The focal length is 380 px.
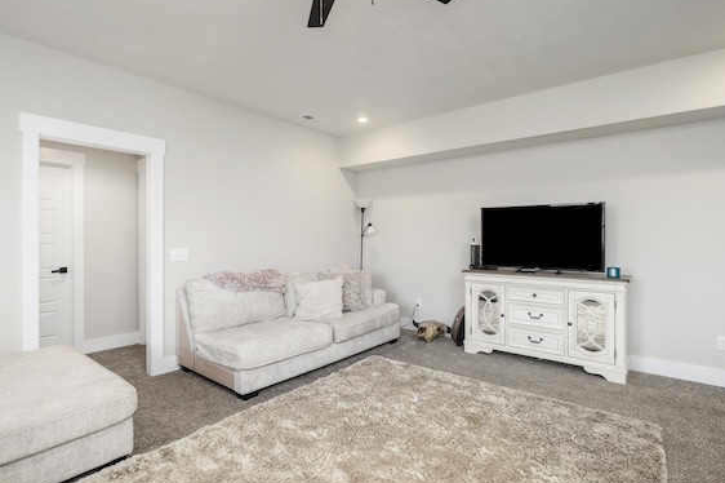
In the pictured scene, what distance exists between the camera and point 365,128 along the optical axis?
490 centimetres

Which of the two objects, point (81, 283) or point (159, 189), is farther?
point (81, 283)

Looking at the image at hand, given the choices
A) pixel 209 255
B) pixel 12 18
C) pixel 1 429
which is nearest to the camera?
pixel 1 429

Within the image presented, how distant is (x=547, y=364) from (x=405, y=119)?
303 cm

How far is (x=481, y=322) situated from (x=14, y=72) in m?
4.55

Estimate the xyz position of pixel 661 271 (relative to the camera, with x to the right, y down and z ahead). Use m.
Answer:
(2.72, 0.27, 3.57)

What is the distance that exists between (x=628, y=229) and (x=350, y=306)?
284 cm

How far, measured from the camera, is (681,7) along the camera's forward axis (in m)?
2.34

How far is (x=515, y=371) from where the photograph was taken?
3611mm

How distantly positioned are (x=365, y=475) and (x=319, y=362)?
5.16 ft

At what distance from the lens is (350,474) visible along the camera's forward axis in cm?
198

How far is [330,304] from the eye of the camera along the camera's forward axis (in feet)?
12.9

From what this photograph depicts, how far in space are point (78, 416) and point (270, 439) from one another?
101 centimetres

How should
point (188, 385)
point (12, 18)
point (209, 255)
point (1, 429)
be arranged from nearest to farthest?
point (1, 429), point (12, 18), point (188, 385), point (209, 255)

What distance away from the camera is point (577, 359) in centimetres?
358

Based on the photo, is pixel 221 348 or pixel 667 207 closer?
pixel 221 348

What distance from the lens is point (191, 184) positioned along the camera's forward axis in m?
3.64

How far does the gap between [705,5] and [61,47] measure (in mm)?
4323

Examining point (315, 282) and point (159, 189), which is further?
point (315, 282)

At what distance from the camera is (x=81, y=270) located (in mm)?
4041

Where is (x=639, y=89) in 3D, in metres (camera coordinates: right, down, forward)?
(2.28, -1.25, 3.20)

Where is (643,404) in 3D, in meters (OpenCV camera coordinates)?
(2.08, 1.21, 2.91)

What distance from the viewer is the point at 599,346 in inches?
137
